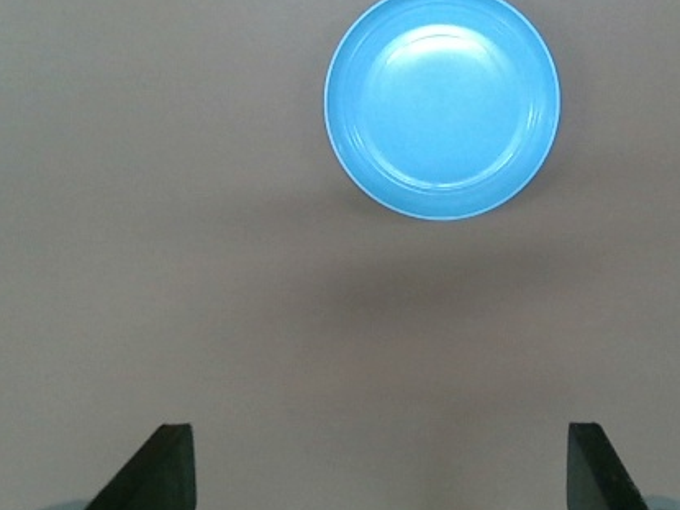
Moving straight along its axis, the tool tip reaches the level of the blue plate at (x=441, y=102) after 39.8 cm.
In its own frame, the gripper should go toward the blue plate by 2.6 cm right and 11.0 cm up.
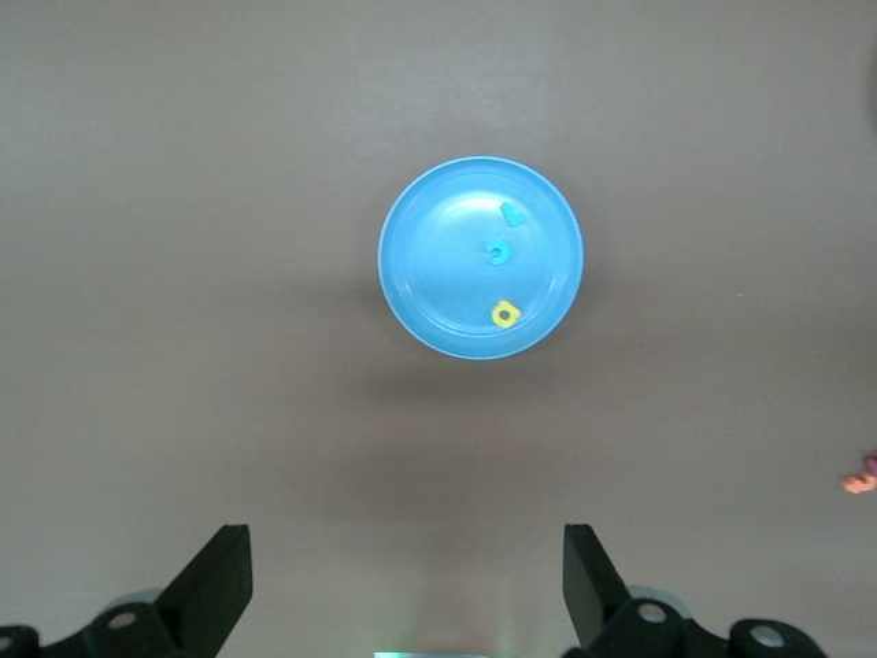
Moving straight along its axis, the tool tip reaches the level of the blue plate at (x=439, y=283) after 38.4 cm.
In its own frame, the gripper should go toward the blue plate by 0.6 cm right and 8.1 cm up.
